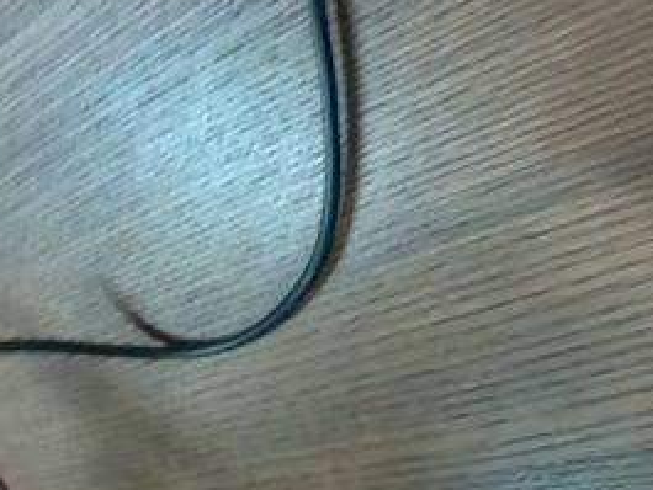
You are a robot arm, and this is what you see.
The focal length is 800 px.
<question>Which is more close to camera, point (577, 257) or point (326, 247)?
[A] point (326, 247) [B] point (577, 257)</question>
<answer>B</answer>
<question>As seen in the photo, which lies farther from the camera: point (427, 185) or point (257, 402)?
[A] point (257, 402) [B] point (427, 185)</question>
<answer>A</answer>
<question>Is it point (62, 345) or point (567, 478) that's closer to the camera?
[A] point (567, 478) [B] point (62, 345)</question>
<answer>A</answer>
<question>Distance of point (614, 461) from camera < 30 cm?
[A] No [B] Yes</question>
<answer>B</answer>
